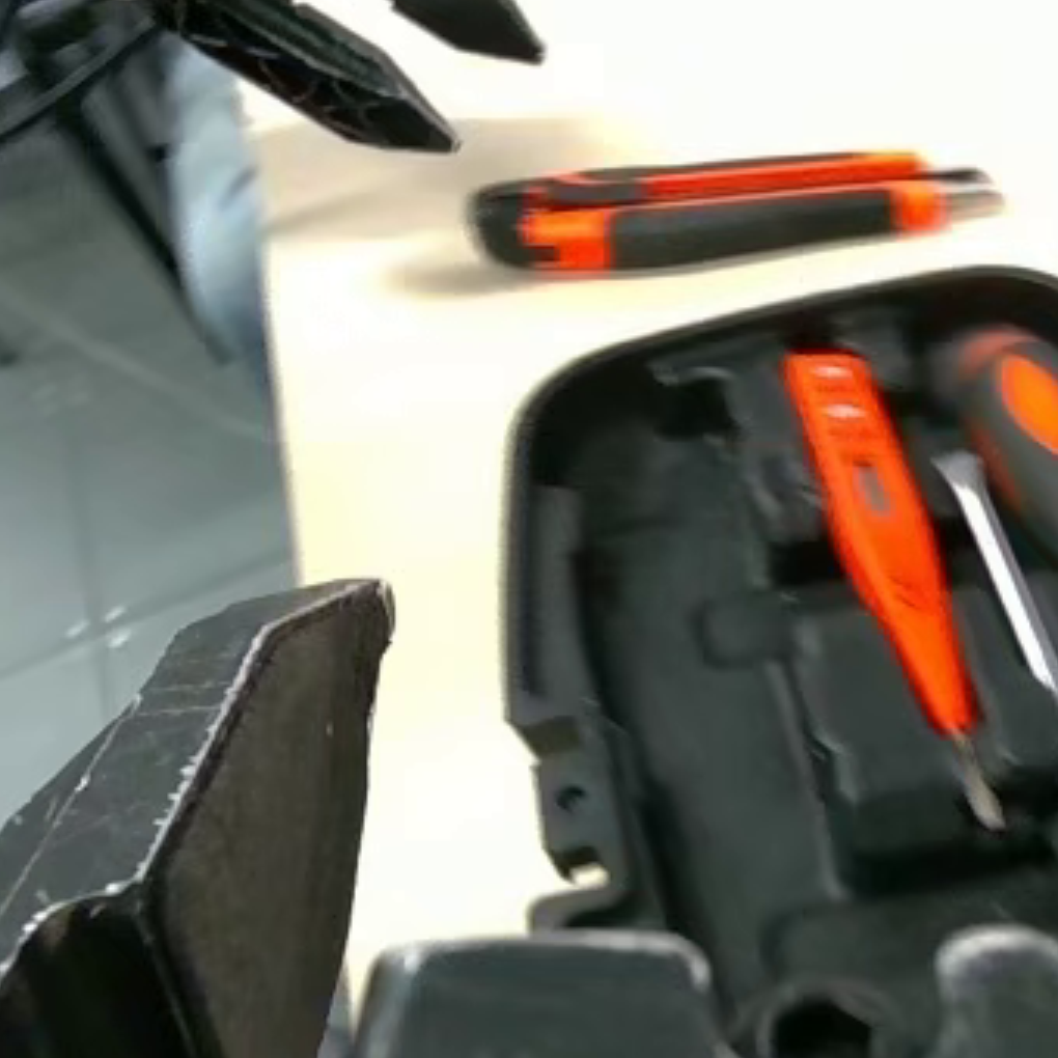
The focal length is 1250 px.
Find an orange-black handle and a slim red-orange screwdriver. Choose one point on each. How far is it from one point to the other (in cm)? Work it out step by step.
Orange-black handle: at (1031, 418), depth ≈ 26.1 cm
Slim red-orange screwdriver: at (875, 511), depth ≈ 25.1 cm
Difference in the image plane ≈ 3.9 cm
Depth difference = 26.1 - 25.1 = 1.0 cm
Distance = sqrt(difference in the image plane^2 + depth difference^2) = sqrt(3.9^2 + 1.0^2) = 4.0 cm
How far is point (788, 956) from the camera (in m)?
0.212
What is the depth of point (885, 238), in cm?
35.5
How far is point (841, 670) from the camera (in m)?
0.231
